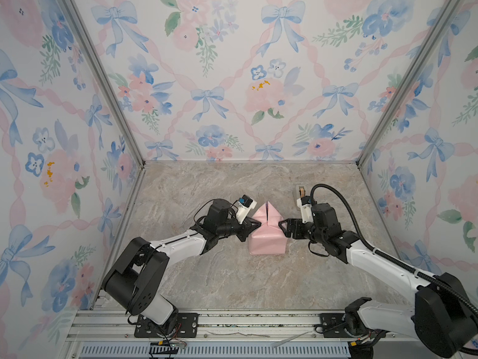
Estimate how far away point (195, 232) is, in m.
0.652
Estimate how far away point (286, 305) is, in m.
0.802
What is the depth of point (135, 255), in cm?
47.2
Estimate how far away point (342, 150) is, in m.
1.243
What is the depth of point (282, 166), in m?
1.236
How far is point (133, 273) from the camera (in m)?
0.477
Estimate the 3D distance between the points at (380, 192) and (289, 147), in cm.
49.3
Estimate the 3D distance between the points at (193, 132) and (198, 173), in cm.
21.0
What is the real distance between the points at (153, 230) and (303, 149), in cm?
85.0
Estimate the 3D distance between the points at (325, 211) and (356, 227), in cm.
9.1
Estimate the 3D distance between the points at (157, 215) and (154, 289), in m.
0.595
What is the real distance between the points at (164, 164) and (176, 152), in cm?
9.1
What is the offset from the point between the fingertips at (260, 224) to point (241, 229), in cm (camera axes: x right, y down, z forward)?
-7.2, 0.6, -7.5
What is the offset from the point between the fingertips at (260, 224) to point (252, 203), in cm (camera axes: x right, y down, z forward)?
-3.3, -8.1, -7.6
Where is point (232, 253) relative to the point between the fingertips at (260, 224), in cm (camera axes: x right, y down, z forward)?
-10.7, 13.0, 7.2
